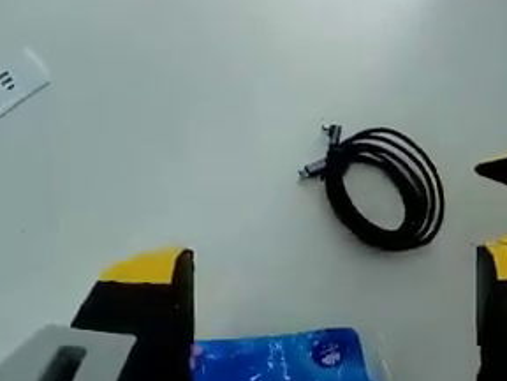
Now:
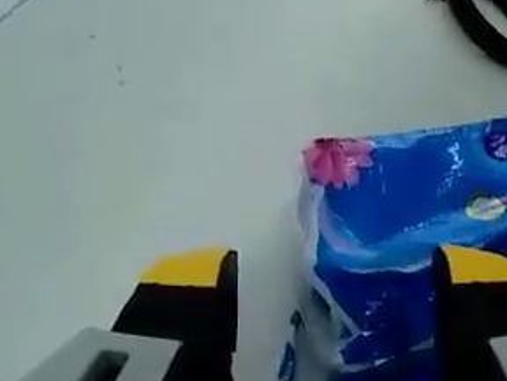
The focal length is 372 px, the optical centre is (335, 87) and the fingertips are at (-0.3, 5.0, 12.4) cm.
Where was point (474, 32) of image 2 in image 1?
[346, 217]
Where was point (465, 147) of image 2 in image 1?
[292, 355]
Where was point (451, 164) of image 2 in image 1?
[272, 370]
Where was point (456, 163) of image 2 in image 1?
[277, 370]
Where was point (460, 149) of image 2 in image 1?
[280, 358]
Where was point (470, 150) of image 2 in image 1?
[297, 358]
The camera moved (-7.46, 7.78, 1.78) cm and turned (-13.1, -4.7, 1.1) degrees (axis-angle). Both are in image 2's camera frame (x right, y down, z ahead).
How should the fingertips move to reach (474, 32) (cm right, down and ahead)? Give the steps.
Match in image 1: (346, 217)
Lens distortion: too large to triangulate
Estimated depth ≈ 26.6 cm
Right of the camera ≈ 10.6 cm
Down from the camera ≈ -4.1 cm
From the fingertips = (right, down, depth) - fingertips = (10.6, -4.1, 26.6) - (-0.3, 5.0, 12.4) = (10.9, -9.1, 14.2) cm
Between the fingers? no
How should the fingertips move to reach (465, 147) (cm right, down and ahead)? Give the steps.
Match in image 1: (292, 355)
Lens distortion: too large to triangulate
Estimated depth ≈ 18.2 cm
Right of the camera ≈ 6.7 cm
Down from the camera ≈ 3.1 cm
From the fingertips = (right, down, depth) - fingertips = (6.7, 3.1, 18.2) - (-0.3, 5.0, 12.4) = (7.0, -1.9, 5.8) cm
Between the fingers? no
